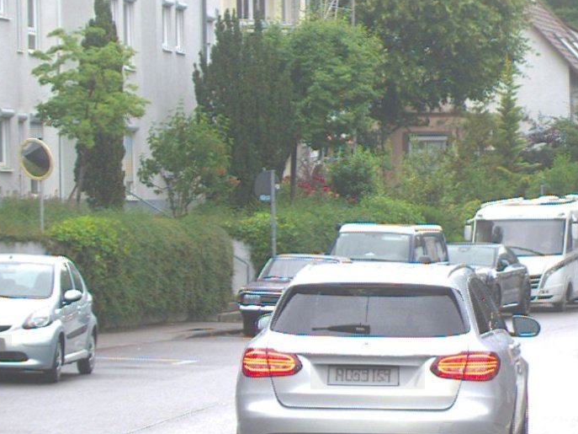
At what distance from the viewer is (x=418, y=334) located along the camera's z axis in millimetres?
17084

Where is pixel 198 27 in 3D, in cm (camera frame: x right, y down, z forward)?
(-202, -424, 6500)

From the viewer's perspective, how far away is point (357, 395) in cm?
1705

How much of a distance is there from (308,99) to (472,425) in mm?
46006

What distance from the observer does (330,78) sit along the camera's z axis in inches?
2537

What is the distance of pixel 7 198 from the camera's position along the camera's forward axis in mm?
48153

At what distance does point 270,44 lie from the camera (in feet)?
206

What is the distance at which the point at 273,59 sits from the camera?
6293 centimetres

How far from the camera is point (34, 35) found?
54063 mm

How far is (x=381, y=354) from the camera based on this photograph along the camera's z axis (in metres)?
17.1

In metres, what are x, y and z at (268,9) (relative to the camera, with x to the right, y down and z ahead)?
(-0.53, -5.43, 76.47)

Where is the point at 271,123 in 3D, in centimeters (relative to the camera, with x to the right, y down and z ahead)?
(-38, -202, 6264)

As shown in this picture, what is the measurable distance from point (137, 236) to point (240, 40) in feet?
47.8

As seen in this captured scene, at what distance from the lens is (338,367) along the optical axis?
1696cm
